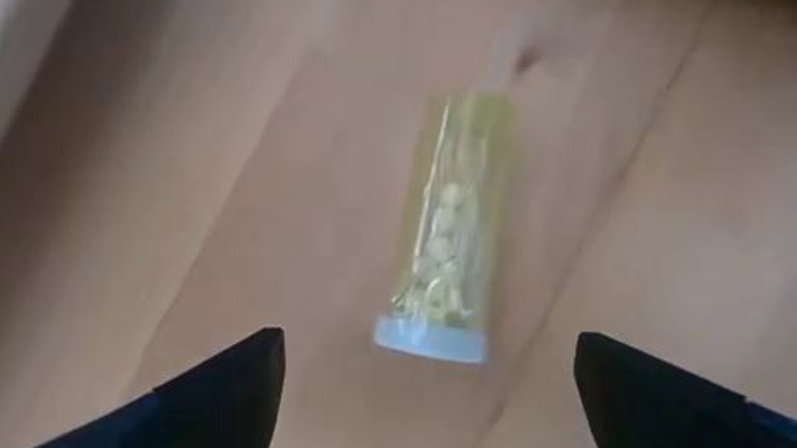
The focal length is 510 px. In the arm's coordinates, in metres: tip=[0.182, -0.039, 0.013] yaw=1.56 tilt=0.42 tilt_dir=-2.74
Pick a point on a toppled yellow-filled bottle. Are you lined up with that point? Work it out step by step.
Toppled yellow-filled bottle: at (434, 323)
Going straight down, the gripper lands at: (444, 331)
Gap right in the picture ≈ -0.002 m
Gap up in the picture ≈ 0.003 m
Picture right, in the arm's axes = (cos(yaw), sin(yaw)) = (cos(1.56), sin(1.56)) = (0.011, 1.000)
Picture up, in the arm's axes = (-sin(yaw), cos(yaw)) = (-1.000, 0.011)
Move = gap right · picture right + gap up · picture up = -0.002 · (0.011, 1.000) + 0.003 · (-1.000, 0.011) = (-0.003, -0.002) m
Goal = tip + move = (0.182, -0.039) + (-0.003, -0.002) = (0.179, -0.041) m
Length of the move = √((-0.003)² + (-0.002)²) = 0.004 m
Lined up (within 0.02 m)? 0.004 < 0.02, so yes
